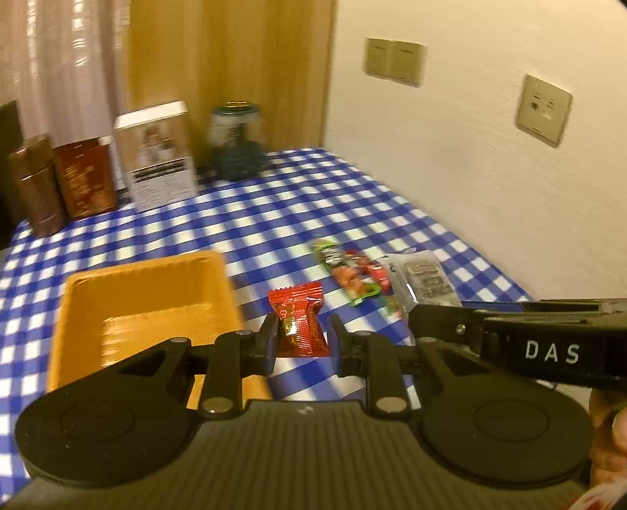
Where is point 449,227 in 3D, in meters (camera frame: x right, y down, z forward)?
(0.268, -0.053, 0.542)

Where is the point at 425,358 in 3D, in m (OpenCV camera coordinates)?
(0.035, 0.032, 0.083)

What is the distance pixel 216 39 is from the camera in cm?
49.7

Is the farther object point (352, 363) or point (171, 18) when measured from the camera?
point (171, 18)

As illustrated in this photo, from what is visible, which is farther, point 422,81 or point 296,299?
point 422,81

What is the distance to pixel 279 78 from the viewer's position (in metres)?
0.63

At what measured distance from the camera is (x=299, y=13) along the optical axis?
541 mm

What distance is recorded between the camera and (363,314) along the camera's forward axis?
1.228 feet

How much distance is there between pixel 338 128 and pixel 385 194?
25.2cm

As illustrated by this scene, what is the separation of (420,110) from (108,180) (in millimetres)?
632

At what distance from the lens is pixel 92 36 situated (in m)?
0.74

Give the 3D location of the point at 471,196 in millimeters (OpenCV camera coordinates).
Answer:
(286, -104, 475)

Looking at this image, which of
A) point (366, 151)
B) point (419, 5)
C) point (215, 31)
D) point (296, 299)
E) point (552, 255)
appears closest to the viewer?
point (296, 299)

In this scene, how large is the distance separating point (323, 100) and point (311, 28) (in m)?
0.21

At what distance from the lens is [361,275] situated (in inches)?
15.90

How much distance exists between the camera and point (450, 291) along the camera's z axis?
0.17 meters

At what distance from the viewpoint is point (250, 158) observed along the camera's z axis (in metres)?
0.60

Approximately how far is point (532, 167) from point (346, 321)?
37.0cm

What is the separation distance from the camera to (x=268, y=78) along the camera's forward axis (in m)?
0.62

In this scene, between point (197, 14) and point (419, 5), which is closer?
point (419, 5)

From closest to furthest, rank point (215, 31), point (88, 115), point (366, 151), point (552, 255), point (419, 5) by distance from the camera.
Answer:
1. point (552, 255)
2. point (419, 5)
3. point (215, 31)
4. point (366, 151)
5. point (88, 115)

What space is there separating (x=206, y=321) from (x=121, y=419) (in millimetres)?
316

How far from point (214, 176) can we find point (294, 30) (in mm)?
412
